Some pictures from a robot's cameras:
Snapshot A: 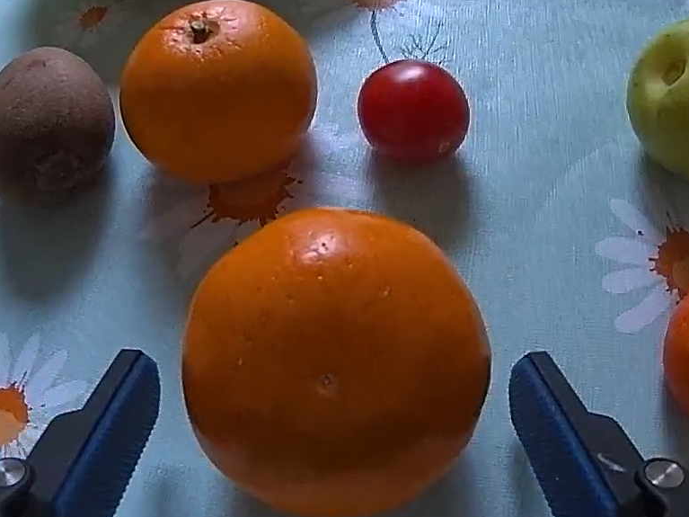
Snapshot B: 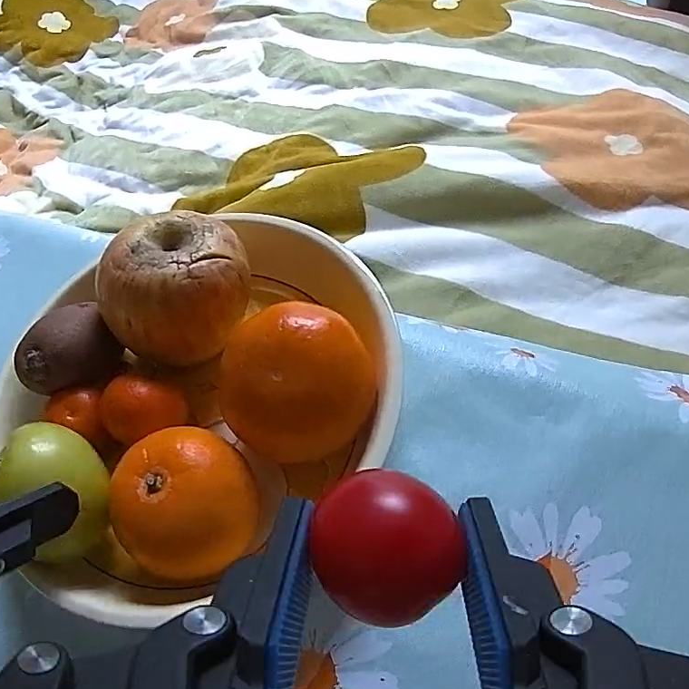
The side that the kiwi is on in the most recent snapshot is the left.
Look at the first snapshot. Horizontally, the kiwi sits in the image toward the left.
